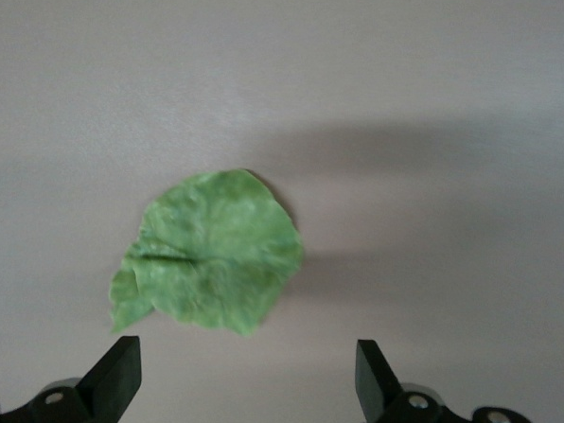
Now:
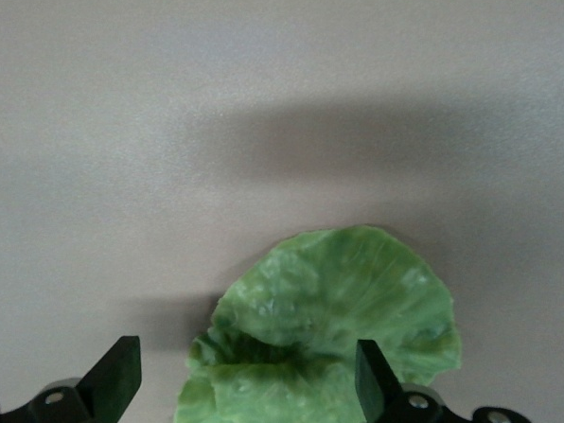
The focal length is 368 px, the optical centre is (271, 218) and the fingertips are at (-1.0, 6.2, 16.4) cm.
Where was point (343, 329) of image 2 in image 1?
[222, 238]
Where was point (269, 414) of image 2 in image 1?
[173, 296]
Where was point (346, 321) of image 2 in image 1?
[223, 232]
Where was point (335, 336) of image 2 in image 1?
[217, 243]
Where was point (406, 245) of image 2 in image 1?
[261, 182]
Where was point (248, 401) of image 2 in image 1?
[159, 286]
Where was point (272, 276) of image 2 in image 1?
[176, 200]
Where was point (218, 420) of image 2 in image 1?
[141, 302]
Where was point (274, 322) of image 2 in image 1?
[177, 231]
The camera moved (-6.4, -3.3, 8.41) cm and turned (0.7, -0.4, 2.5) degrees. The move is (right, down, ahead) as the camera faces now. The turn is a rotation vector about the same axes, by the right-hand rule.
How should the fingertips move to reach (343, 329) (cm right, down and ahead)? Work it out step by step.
Match in image 1: (222, 238)
Lens distortion: small
Without the rotation = (222, 238) rotated by (-0.7, 0.4, -2.5) degrees = (226, 245)
Shift in x = 226 - 343 = -117 px
Pixels from centre = 226 - 271 = -45 px
Depth = (focal length * move right - pixels from centre * move ahead) / shift = (368 * (-6.4) - (-45) * 8.41) / (-117) = (-2355.2 - (-378.45)) / (-117) = -1976.75 / (-117) = 16.9 cm
Right of the camera = (x - centre x) * depth / focal length = (343 - 271) * 16.9 / 368 = 3.3 cm
Down from the camera = (y - centre y) * depth / focal length = (329 - 218) * 16.9 / 368 = 5.1 cm
Offset = (right, down, depth) - fingertips = (3.3, 5.1, 16.9) - (-1.0, 6.2, 16.4) = (4.3, -1.1, 0.5) cm
Is that point where the fingertips would close? maybe
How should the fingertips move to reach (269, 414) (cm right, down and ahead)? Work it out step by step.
Match in image 1: (173, 296)
Lens distortion: small
Without the rotation = (173, 296) rotated by (-0.7, 0.4, -2.5) degrees = (179, 305)
Shift in y = 305 - 414 = -109 px
Pixels from centre = 305 - 218 = 87 px
Depth = (focal length * move down - pixels from centre * move ahead) / shift = (368 * (-3.3) - 87 * 8.41) / (-109) = (-1214.4 - 731.67) / (-109) = -1946.07 / (-109) = 17.9 cm
Right of the camera = (x - centre x) * depth / focal length = (269 - 271) * 17.9 / 368 = -0.1 cm
Down from the camera = (y - centre y) * depth / focal length = (414 - 218) * 17.9 / 368 = 9.5 cm
Offset = (right, down, depth) - fingertips = (-0.1, 9.5, 17.9) - (-1.0, 6.2, 16.4) = (0.9, 3.3, 1.5) cm
Is that point where the fingertips would close? no
